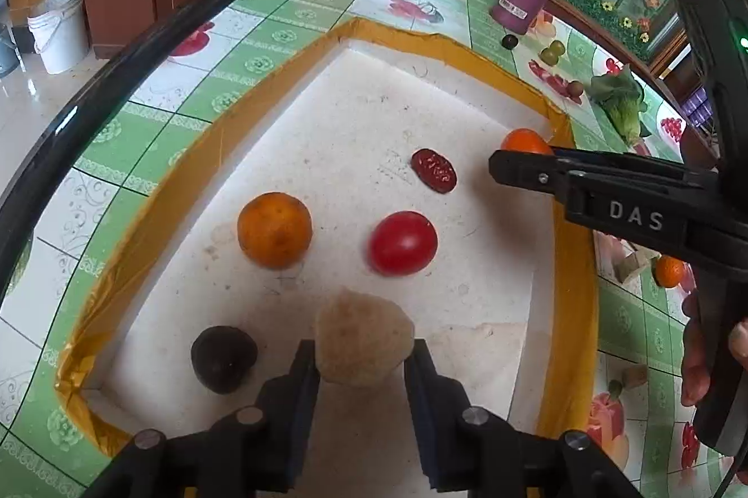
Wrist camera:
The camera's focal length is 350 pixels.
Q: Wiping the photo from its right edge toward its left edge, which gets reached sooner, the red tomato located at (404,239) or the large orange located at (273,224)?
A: the red tomato
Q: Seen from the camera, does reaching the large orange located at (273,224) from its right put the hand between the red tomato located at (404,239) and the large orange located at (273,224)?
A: yes
